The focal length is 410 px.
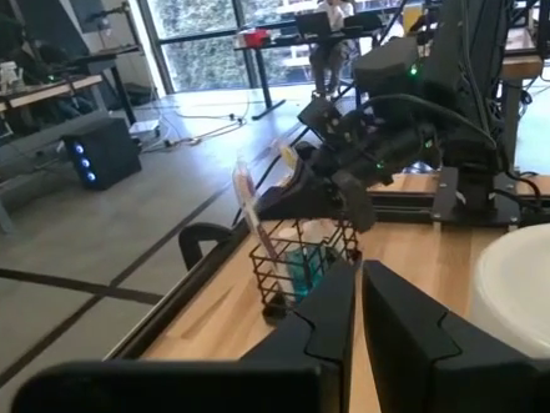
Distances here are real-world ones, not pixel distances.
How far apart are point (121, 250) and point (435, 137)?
244.2 cm

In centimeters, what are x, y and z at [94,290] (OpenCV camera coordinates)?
(-94.3, 44.1, 224.5)

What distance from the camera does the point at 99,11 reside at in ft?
13.457

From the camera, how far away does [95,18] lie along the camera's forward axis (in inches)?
159.72

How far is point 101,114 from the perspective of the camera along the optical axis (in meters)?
3.806

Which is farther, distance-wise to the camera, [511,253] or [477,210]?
[477,210]

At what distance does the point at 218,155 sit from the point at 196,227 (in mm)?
3154

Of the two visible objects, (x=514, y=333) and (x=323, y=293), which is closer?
(x=323, y=293)

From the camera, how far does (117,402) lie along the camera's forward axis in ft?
0.122

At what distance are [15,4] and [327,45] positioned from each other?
2.674 meters

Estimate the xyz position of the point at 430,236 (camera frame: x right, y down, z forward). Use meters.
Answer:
(0.234, 0.045, 0.584)

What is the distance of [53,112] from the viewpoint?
3768mm

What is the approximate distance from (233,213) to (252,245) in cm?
202.1

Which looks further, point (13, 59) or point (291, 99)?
point (291, 99)

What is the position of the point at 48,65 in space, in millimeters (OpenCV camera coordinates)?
(-1933, -1211, 3692)

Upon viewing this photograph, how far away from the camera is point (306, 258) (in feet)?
1.578

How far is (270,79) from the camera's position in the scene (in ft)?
15.505

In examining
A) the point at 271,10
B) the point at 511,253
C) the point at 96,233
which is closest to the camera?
the point at 511,253

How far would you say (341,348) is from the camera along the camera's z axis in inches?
2.38

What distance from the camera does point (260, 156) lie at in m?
3.498

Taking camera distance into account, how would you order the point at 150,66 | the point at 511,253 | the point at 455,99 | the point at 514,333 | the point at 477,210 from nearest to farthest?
the point at 514,333
the point at 511,253
the point at 455,99
the point at 477,210
the point at 150,66

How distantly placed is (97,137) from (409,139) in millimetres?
3486

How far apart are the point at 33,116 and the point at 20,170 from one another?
18.46 inches
